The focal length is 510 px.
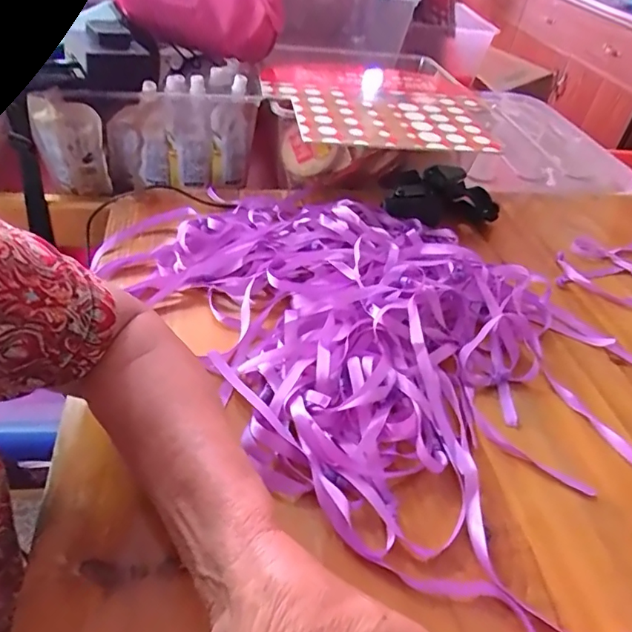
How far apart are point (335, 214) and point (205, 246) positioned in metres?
0.138

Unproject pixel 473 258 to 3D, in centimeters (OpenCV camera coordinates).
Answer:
(15.2, -5.5, 49.0)

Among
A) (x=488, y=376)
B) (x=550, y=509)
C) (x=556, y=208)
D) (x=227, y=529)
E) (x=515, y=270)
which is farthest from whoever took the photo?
(x=556, y=208)

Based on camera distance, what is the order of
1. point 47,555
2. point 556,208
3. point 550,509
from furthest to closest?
point 556,208 → point 550,509 → point 47,555

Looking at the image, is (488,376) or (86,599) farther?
(488,376)

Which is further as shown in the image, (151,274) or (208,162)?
(208,162)

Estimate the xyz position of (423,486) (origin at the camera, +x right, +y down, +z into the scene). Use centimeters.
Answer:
(7.5, 11.8, 35.3)

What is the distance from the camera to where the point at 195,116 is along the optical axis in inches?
25.83

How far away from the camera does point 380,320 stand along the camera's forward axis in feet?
1.399

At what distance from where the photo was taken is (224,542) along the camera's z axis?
0.216 m

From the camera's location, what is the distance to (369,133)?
570 millimetres

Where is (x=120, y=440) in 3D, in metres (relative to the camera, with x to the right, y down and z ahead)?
(-0.117, 0.074, 0.305)

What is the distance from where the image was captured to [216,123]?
642 mm

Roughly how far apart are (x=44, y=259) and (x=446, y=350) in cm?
30.8

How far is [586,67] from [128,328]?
8.507 feet

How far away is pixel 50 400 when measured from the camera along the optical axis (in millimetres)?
502

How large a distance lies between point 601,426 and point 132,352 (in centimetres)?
35.7

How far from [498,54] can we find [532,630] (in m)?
1.708

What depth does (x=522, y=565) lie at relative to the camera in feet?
1.042

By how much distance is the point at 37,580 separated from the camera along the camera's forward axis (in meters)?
0.290

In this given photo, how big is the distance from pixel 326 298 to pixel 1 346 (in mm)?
252

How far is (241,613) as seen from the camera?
0.192m

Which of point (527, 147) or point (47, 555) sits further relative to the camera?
point (527, 147)
